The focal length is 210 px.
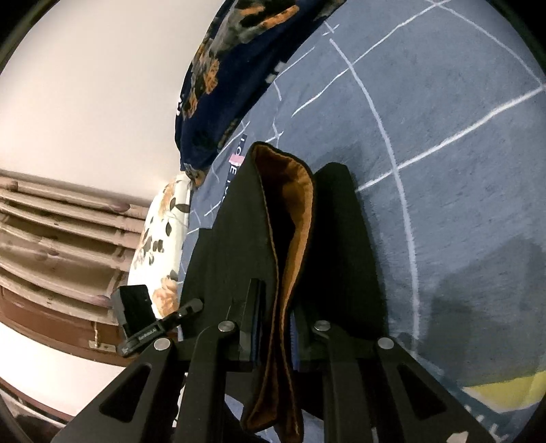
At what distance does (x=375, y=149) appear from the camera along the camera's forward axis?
0.111m

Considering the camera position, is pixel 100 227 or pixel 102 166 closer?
pixel 102 166

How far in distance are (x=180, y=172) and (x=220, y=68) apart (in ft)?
1.859

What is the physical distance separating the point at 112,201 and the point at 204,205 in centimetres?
84.0

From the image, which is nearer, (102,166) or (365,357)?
(365,357)

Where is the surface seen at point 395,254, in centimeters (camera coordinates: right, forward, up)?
(6.2, 9.2, -1.1)

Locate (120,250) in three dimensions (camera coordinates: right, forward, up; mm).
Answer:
(-791, 892, -100)

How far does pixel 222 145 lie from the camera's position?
1.386 feet

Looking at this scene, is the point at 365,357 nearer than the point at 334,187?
Yes

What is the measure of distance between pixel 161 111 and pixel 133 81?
150mm

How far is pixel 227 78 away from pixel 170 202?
21.21 inches

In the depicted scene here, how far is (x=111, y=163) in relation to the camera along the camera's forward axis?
709 millimetres

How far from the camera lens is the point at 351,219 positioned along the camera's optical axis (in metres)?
0.115

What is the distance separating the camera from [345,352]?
0.061m

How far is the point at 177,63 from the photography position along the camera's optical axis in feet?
1.212

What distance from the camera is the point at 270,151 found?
0.122m

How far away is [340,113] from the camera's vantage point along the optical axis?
0.142m
